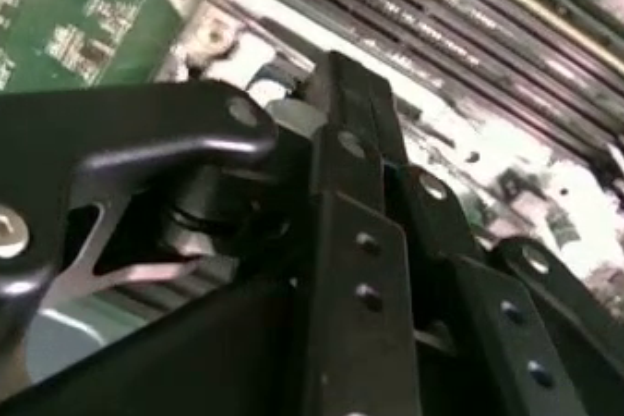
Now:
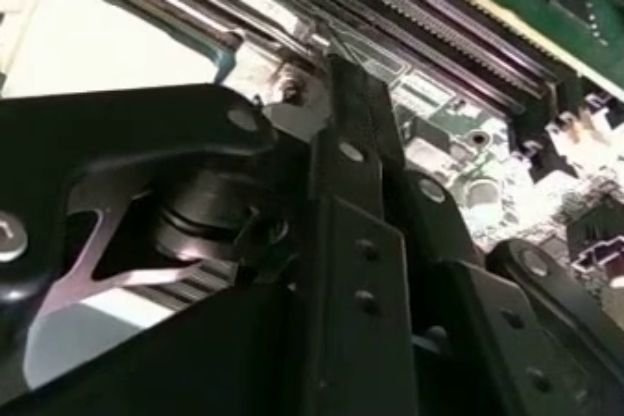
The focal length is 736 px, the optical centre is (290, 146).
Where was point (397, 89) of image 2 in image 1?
[505, 155]
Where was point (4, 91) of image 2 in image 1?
hidden
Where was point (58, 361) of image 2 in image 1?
out of view
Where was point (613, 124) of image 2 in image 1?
out of view
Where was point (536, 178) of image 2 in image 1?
out of view
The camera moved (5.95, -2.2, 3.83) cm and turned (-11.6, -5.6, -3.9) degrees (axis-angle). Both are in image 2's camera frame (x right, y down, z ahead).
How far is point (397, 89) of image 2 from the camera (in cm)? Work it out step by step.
In image 1: (505, 155)
Lens distortion: small
Corrected for the turn = (505, 155) rotated by (11.6, 5.6, 3.9) degrees = (594, 20)
Parallax in x = 594 − 397 = 197 px
Pixels from centre = 594 − 290 = 304 px
Depth = (focal length × move right − pixels from centre × move ahead) ÷ parallax = (736 × 5.95 − 304 × 3.83) ÷ 197 = (4379.2 − 1164.32) ÷ 197 = 3214.88 ÷ 197 = 16.3 cm
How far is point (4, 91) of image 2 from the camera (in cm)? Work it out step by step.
In image 1: hidden, so can't triangulate
Depth by eye ≈ 16.7 cm
